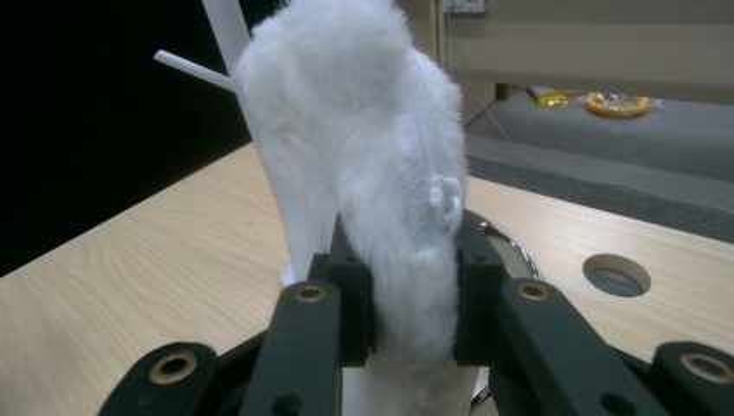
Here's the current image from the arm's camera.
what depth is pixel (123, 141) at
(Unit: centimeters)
85.7 centimeters
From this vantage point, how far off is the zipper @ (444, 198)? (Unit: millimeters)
81 millimeters
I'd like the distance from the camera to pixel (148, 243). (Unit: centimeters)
43.9 centimeters
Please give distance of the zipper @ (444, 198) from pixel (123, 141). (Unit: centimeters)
97.7 centimeters
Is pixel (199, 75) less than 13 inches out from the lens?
Yes
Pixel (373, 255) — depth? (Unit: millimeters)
81 millimeters
